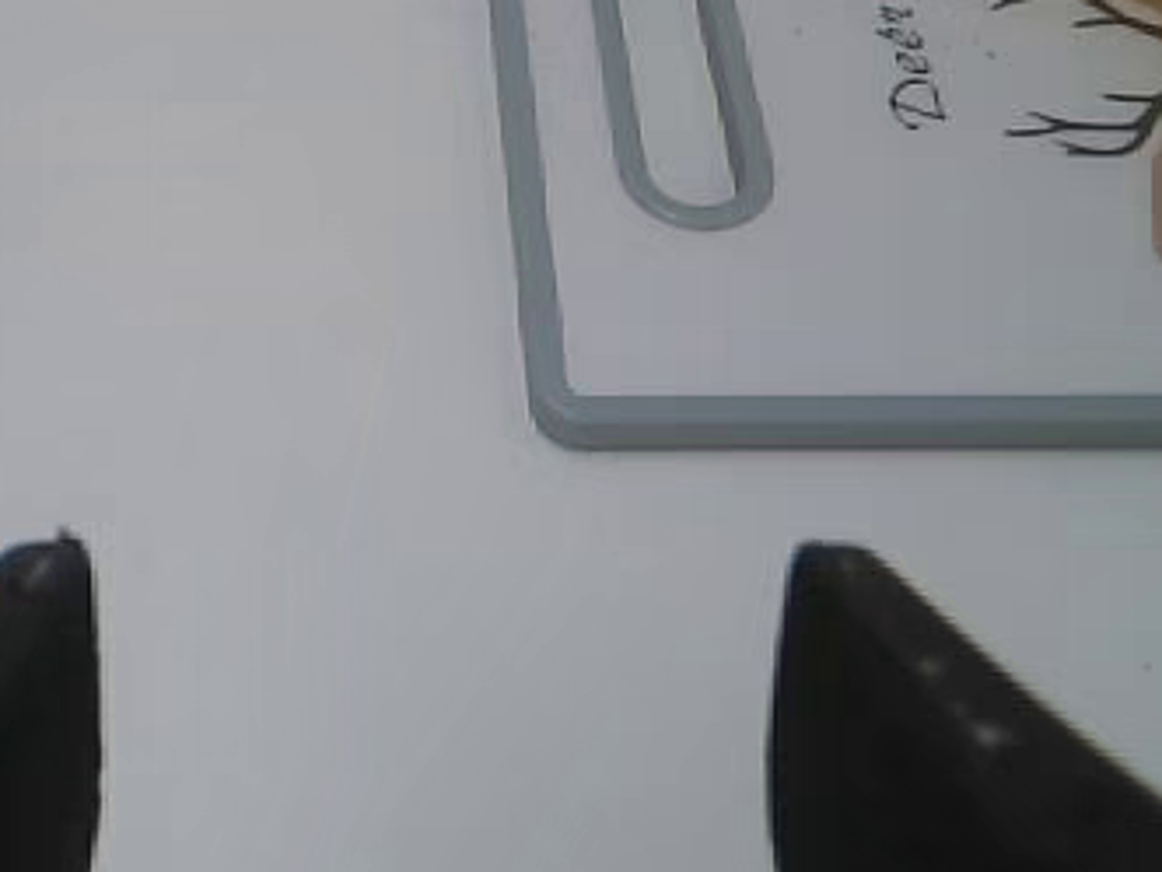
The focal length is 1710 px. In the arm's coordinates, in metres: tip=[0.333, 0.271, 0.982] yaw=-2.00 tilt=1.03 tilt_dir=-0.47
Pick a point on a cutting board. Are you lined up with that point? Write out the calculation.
Cutting board: pixel (999, 201)
Where the gripper would land if lowered vertically: below the picture
Error right in the picture ≈ 0.161 m
Error up in the picture ≈ 0.227 m
Picture right, in the arm's axes = (cos(yaw), sin(yaw)) = (cos(-2.00), sin(-2.00)) = (-0.416, -0.909)
Picture up, in the arm's axes = (-sin(yaw), cos(yaw)) = (0.909, -0.416)
Move = error right × picture right + error up × picture up = 0.161 × (-0.416, -0.909) + 0.227 × (0.909, -0.416) = (0.139, -0.241) m
New position = tip + move = (0.333, 0.271) + (0.139, -0.241) = (0.472, 0.030) m
Length of the move = √(0.139² + (-0.241)²) = 0.278 m
Lined up (within 0.02 m)? 0.278 ≥ 0.02, so no
